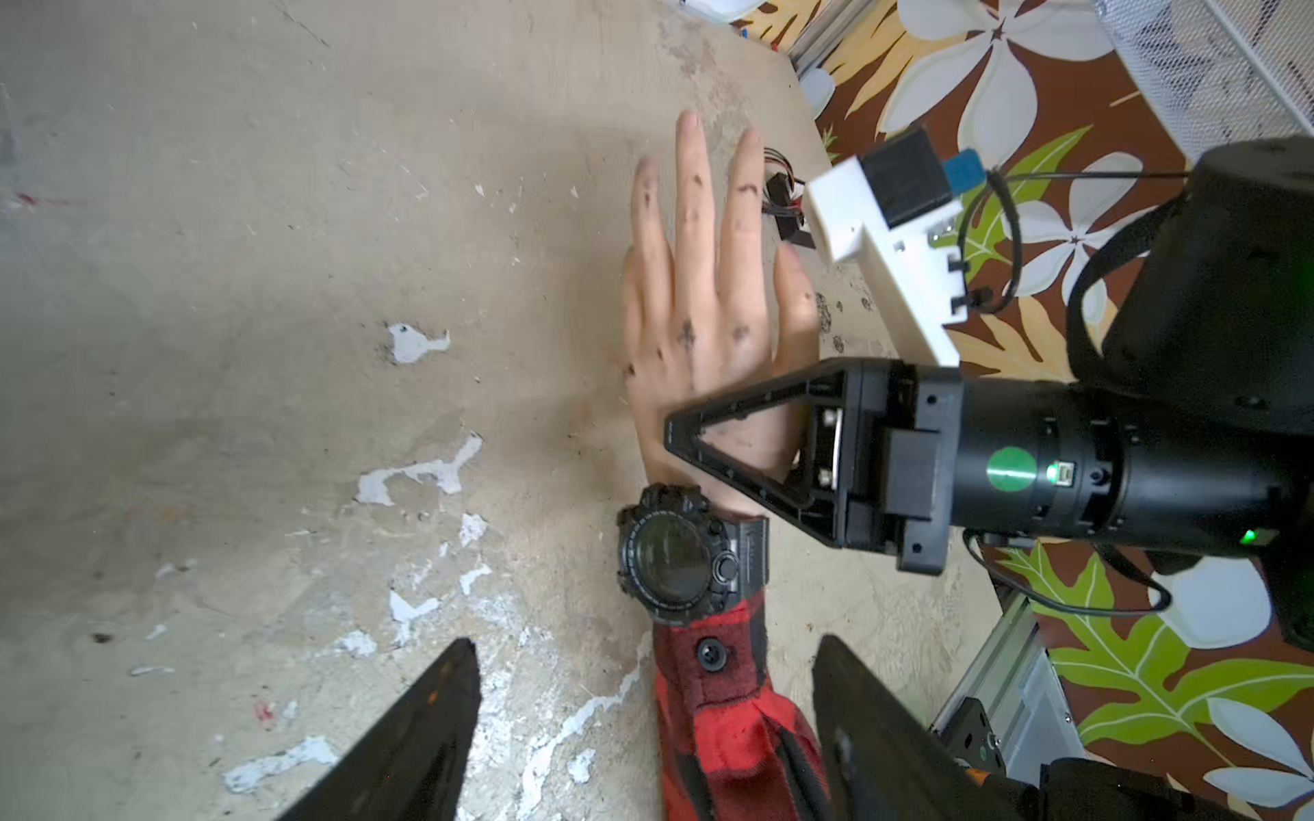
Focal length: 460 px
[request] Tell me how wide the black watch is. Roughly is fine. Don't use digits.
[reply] sixty-seven millimetres
